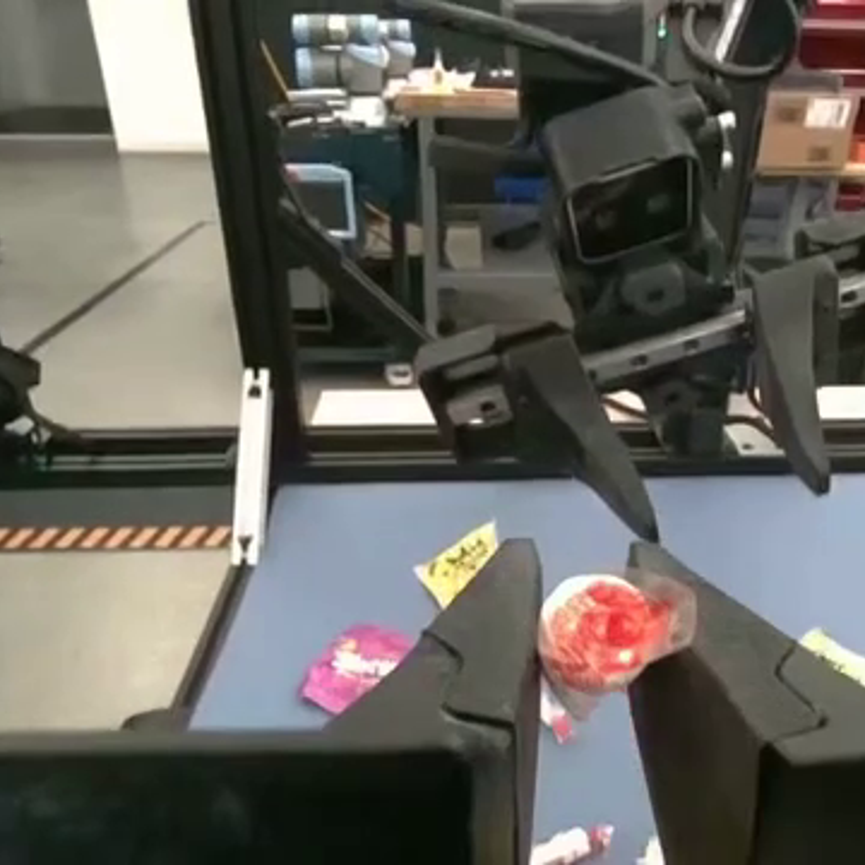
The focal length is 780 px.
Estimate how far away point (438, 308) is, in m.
2.814
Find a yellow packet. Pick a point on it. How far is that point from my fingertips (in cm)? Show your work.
Where the fingertips would meet: pixel (598, 568), depth ≈ 10.9 cm
Yellow packet: pixel (436, 580), depth ≈ 54.2 cm
Forward = object depth − fingertip depth = 54.2 − 10.9 = 43.3 cm
Right of the fingertips ≈ -7.1 cm
Down from the fingertips ≈ 8.2 cm
Straight-line distance = √(forward² + right² + down²) = √(43.3² + (-7.1)² + 8.2²) = 44.6 cm
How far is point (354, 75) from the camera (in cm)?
243.7
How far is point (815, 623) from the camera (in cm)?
51.6
